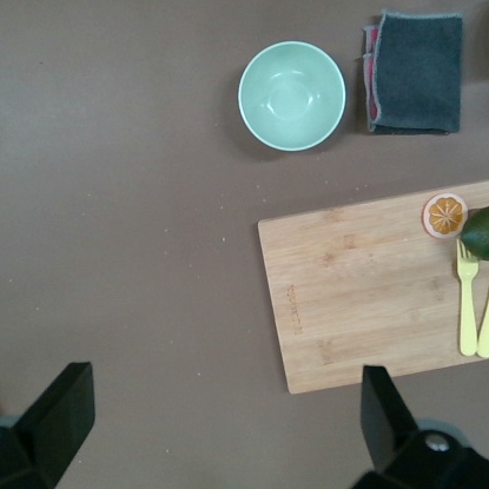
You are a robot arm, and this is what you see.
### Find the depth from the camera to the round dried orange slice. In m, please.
0.563 m.

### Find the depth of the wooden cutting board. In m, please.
0.582 m.

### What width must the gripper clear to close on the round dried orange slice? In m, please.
0.056 m.

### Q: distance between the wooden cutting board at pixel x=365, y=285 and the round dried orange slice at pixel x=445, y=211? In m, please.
0.136 m.

